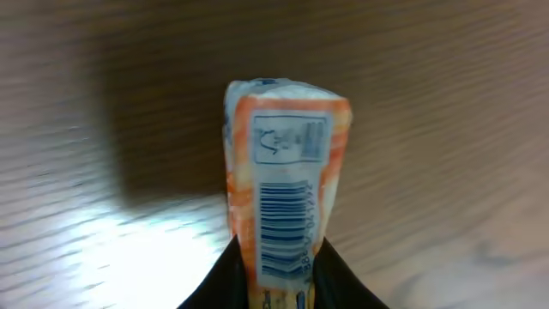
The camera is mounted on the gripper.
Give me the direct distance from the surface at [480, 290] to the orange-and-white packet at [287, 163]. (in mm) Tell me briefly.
Estimated: 232 millimeters.

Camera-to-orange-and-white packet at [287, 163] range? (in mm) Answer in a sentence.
The camera is 68 millimeters from the orange-and-white packet at [287, 163].

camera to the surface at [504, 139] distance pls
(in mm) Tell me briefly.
178 millimeters.

